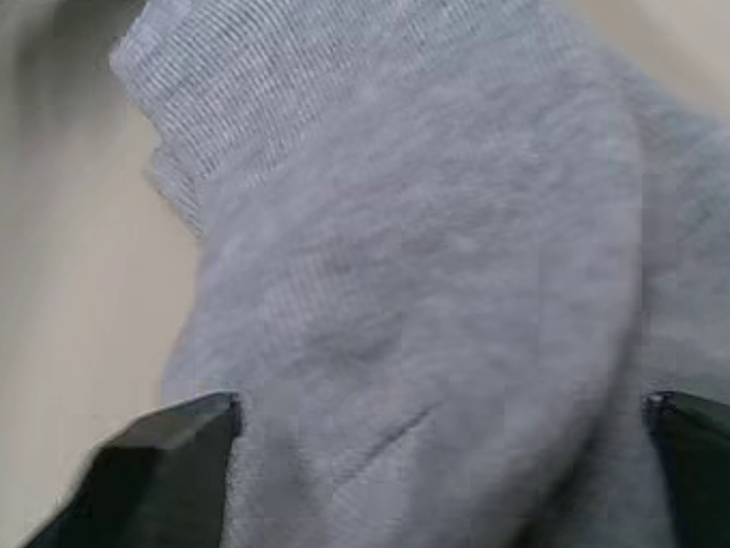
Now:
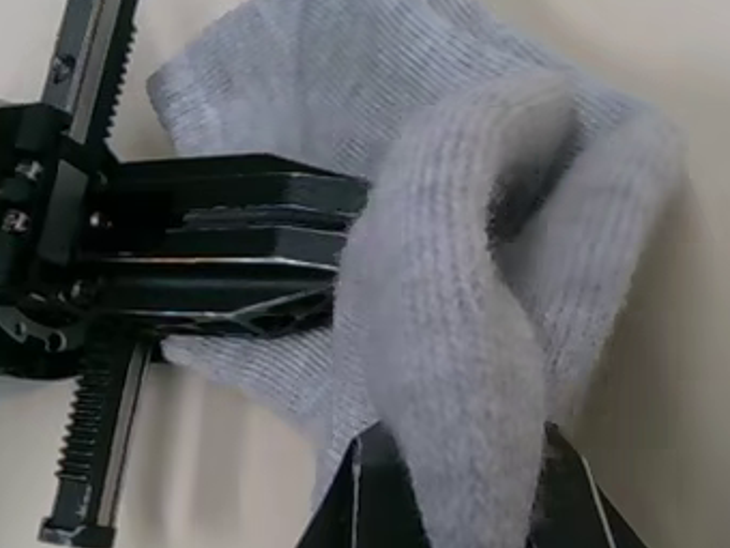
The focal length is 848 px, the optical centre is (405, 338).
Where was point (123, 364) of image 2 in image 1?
moved
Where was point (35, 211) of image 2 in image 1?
moved
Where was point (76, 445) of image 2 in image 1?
moved
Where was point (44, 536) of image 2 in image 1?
moved
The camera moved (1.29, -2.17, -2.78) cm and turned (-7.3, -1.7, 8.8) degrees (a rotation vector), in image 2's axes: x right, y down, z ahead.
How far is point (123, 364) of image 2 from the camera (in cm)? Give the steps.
Same point in image 1: it moved, so can't triangulate
Estimated depth ≈ 17.9 cm
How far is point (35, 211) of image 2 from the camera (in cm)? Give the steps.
Same point in image 1: it moved, so can't triangulate
Estimated depth ≈ 15.0 cm
